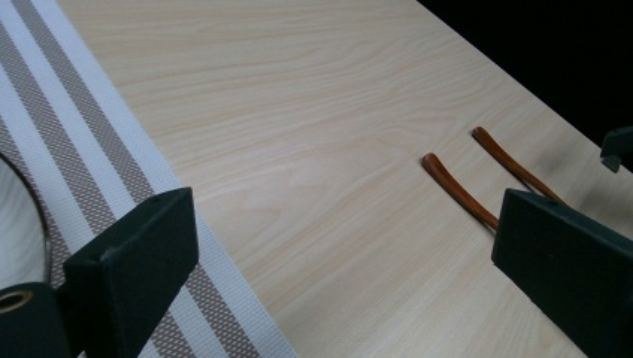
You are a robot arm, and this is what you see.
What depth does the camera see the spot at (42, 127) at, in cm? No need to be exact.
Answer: Its depth is about 18 centimetres.
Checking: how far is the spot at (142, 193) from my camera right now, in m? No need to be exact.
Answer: That's 0.18 metres.
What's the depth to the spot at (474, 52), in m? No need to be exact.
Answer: Roughly 0.49 metres.
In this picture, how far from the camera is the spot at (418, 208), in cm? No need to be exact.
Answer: It's about 24 centimetres away.
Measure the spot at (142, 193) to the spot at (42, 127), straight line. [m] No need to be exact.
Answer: About 0.07 metres.
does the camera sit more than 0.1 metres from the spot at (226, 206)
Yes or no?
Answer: yes
